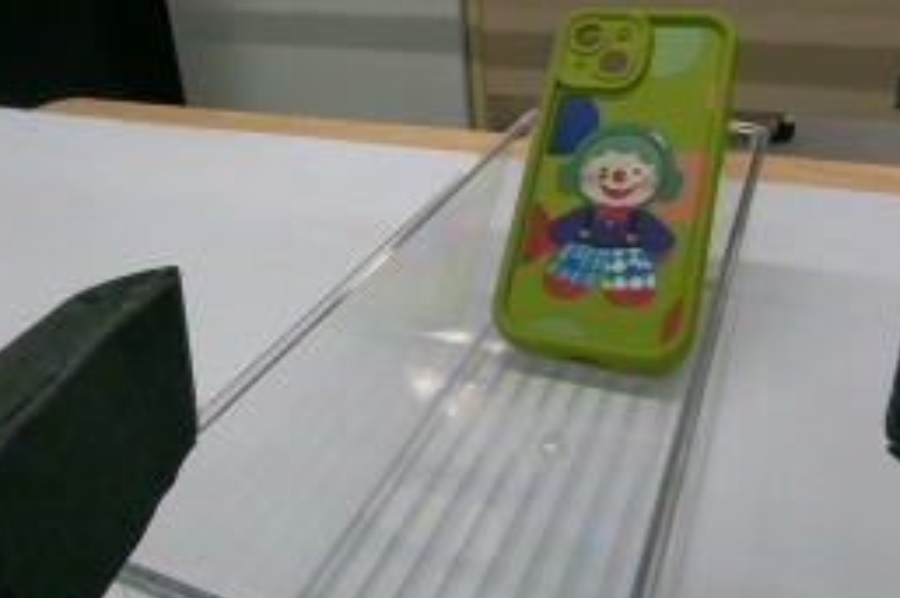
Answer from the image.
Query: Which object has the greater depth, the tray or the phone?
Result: The phone.
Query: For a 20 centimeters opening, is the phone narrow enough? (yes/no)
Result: Yes
